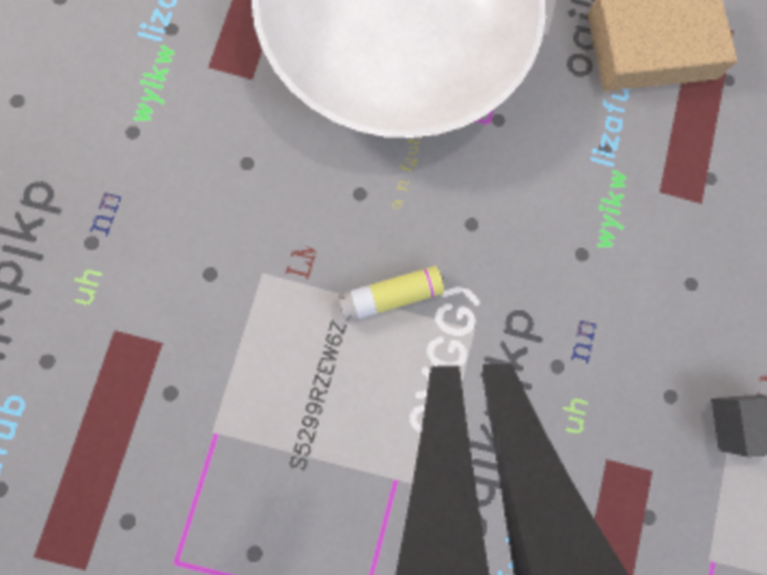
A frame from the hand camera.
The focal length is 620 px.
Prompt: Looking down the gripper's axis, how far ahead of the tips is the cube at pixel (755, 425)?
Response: 11.1 cm

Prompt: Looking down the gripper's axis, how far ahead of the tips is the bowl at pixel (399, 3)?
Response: 23.8 cm

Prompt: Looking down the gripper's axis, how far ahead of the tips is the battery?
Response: 14.6 cm

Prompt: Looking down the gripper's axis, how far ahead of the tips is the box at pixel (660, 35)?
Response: 21.7 cm

